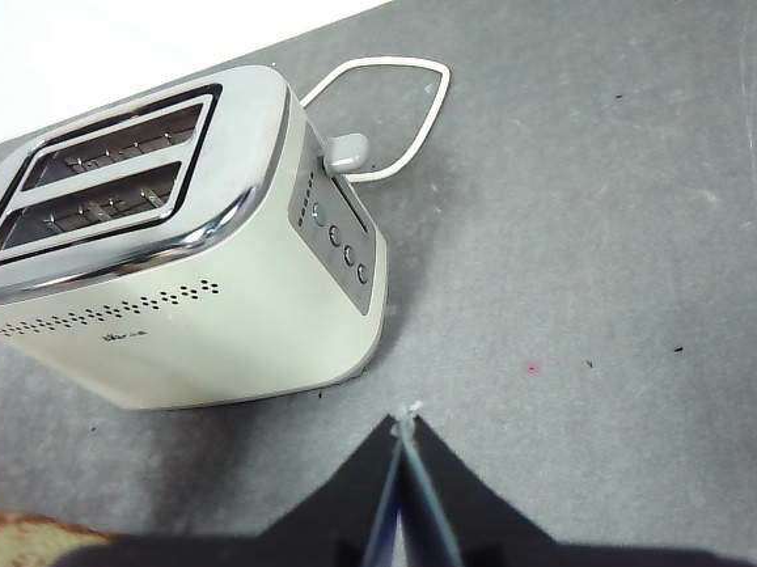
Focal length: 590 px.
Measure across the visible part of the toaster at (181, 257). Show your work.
Actual size ≈ 21.9 cm
Edge pixels: (152, 93), (207, 404)
Size in the image = √((207 - 152)² + (404 - 93)²) = 316 px
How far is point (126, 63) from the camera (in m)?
0.811
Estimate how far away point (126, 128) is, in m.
0.384
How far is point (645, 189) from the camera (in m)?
0.441
